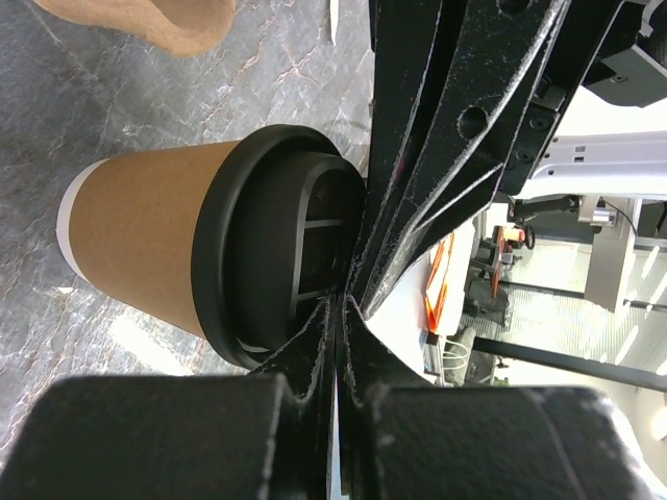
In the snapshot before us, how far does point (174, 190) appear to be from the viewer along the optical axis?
4.99 inches

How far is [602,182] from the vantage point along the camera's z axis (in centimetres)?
38.9

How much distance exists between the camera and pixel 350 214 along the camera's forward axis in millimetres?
151

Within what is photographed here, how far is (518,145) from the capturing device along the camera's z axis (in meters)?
0.15

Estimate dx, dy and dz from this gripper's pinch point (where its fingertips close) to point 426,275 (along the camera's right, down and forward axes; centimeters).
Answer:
(17.3, 2.9, 65.4)

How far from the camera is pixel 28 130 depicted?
0.15 metres

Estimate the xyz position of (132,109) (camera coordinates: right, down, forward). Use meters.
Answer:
(-0.095, -0.065, 0.186)

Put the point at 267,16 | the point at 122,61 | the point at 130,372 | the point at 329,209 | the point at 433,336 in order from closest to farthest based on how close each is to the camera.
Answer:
the point at 329,209
the point at 122,61
the point at 130,372
the point at 267,16
the point at 433,336

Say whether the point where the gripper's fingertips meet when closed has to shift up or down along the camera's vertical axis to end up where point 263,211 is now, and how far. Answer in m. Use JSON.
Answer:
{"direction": "up", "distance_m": 0.030}

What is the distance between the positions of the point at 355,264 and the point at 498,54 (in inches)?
3.15

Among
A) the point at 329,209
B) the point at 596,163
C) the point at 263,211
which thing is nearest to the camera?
the point at 263,211

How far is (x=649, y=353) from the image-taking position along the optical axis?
3.77 meters

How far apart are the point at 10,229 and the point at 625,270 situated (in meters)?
1.14

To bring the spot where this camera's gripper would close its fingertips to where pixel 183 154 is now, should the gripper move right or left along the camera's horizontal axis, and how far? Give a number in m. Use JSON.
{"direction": "left", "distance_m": 0.052}

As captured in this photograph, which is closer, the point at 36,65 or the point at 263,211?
the point at 263,211

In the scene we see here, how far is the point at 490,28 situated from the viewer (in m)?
0.10

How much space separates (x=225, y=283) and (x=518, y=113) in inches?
4.28

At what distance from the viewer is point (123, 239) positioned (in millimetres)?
134

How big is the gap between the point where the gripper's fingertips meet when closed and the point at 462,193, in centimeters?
6.3

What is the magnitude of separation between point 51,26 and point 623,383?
4512 millimetres

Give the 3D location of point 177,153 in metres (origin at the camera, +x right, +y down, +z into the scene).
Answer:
(-0.057, -0.035, 0.144)

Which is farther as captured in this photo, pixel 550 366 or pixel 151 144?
pixel 550 366

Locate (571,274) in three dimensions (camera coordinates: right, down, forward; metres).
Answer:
(2.302, 0.230, 4.023)

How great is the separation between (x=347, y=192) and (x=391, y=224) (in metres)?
0.02

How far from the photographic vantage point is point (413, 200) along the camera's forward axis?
13.5 centimetres

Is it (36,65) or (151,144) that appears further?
(151,144)

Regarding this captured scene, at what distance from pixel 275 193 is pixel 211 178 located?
21mm
